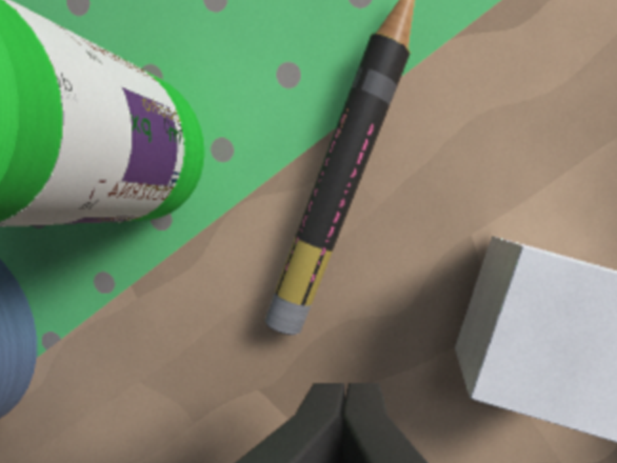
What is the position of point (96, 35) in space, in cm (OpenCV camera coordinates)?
(-7.5, -7.0, 18.2)

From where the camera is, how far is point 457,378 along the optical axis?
153 millimetres

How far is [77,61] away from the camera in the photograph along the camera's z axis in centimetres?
11.8

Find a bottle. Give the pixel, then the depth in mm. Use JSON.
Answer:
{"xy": [19, 115], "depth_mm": 99}

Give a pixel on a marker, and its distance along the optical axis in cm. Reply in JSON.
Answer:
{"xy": [343, 168], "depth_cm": 14.6}

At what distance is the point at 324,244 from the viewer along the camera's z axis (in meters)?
0.150

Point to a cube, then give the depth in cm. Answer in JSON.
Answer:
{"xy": [564, 338], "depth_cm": 10.3}

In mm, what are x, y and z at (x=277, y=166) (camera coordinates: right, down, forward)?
(-10, -23, 167)

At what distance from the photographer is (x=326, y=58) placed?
16.1cm

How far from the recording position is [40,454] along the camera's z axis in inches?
7.86

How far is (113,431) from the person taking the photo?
7.49 inches

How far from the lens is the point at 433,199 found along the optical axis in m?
0.153

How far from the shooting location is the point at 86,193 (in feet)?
0.412
